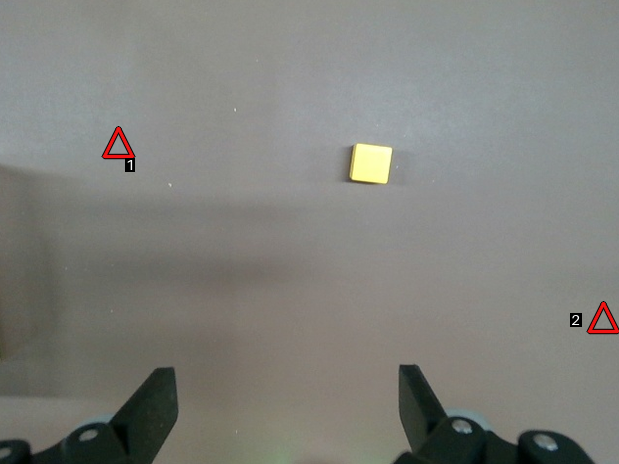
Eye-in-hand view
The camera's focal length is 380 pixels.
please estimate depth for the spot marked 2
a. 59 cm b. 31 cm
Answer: a
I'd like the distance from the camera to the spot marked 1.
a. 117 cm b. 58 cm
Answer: b
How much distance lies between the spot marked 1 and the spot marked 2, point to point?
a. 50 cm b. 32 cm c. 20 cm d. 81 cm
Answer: d
